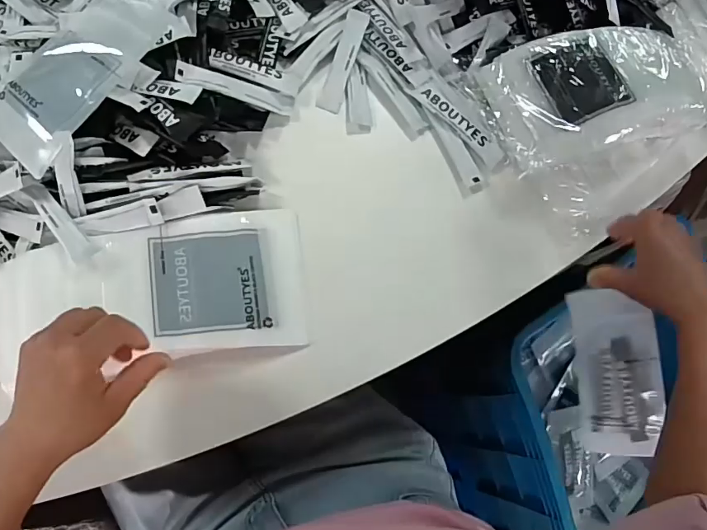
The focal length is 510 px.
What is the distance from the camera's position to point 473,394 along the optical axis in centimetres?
73.0

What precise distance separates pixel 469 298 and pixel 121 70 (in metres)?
0.381

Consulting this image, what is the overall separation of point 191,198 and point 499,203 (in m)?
0.303

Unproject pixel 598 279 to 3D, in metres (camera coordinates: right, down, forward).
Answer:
(0.235, 0.017, 0.435)

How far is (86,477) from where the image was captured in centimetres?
37.1

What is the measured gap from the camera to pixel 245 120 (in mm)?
472

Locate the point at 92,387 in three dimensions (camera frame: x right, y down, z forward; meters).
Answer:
(-0.155, 0.079, 0.274)

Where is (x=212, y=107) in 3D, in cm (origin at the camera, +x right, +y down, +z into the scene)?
(-12.5, -14.4, 43.4)

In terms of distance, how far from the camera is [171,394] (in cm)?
39.4

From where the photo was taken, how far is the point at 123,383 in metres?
0.295

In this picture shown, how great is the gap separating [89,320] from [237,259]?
0.151 metres

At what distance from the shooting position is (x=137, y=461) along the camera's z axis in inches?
15.04

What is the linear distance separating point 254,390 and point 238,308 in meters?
0.072

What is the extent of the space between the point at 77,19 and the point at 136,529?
571mm

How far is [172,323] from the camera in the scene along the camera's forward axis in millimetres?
393

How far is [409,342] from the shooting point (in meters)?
0.457

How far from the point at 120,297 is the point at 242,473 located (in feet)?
0.829

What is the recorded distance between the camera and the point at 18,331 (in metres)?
0.356
